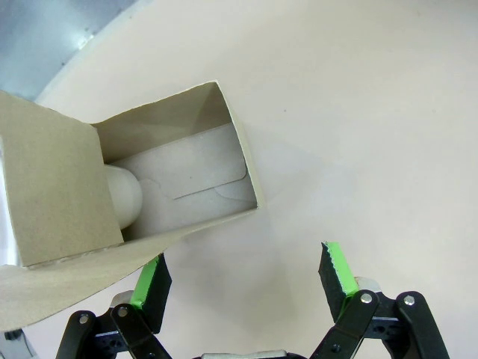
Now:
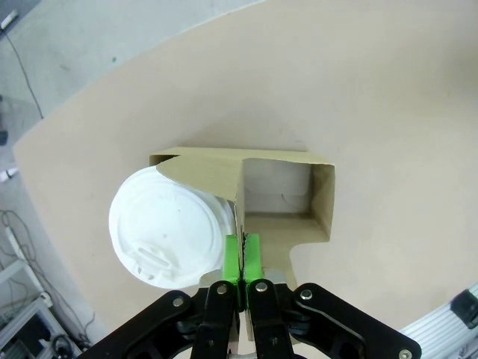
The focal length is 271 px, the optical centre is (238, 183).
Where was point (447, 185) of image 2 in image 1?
[468, 125]
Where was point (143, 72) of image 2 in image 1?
[61, 96]
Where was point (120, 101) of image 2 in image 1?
hidden
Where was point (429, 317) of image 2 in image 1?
out of view
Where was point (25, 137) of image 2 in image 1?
out of view
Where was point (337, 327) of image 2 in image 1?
on the gripper
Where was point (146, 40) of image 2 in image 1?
hidden
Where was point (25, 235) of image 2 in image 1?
hidden
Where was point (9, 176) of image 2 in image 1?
hidden
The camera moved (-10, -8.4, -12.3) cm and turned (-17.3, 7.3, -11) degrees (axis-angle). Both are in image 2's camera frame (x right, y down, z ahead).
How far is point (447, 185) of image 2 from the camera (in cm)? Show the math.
Same point in image 1: (468, 125)
Lens distortion: too large to triangulate
Estimated depth ≈ 34.4 cm
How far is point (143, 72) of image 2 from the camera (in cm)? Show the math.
Same point in image 1: (61, 96)
Lens distortion: too large to triangulate
Estimated depth ≈ 32.6 cm
